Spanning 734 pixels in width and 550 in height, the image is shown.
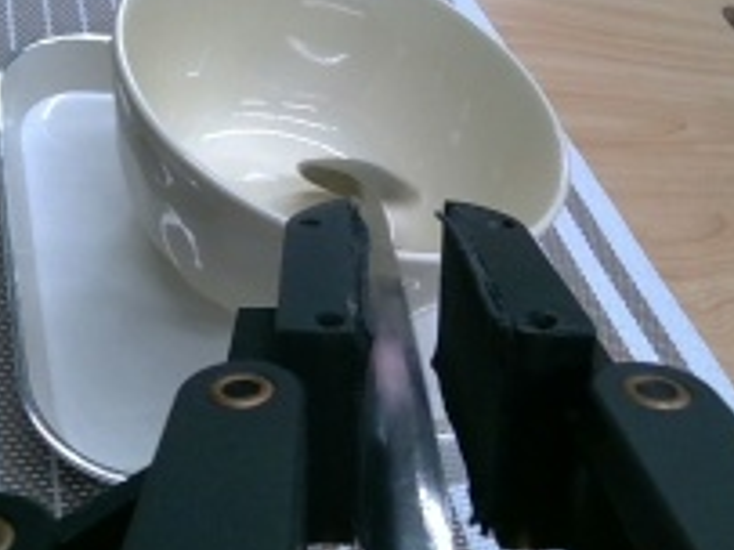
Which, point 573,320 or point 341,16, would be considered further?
point 341,16

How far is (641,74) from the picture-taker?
16.28 inches

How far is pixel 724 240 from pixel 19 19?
0.970ft

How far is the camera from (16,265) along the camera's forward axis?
0.20m

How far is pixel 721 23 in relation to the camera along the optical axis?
50.5 cm

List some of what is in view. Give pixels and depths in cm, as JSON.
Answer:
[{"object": "cream bowl", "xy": [330, 99], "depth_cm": 24.8}, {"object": "white rectangular tray", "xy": [77, 316], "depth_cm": 20.2}]

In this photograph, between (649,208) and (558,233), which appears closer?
(558,233)

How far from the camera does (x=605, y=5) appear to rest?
454mm

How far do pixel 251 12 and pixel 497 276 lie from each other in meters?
0.16

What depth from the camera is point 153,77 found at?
0.671ft

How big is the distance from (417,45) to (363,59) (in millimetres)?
17

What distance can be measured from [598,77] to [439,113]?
18.7 cm

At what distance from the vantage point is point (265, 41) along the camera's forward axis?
9.11 inches

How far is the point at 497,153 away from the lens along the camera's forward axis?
0.742 ft

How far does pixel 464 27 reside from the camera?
0.769ft

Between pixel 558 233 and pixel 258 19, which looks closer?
pixel 258 19

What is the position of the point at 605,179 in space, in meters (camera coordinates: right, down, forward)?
(0.101, -0.041, 0.337)

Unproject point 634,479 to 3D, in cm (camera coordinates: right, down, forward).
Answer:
(2.1, 1.6, 6.5)
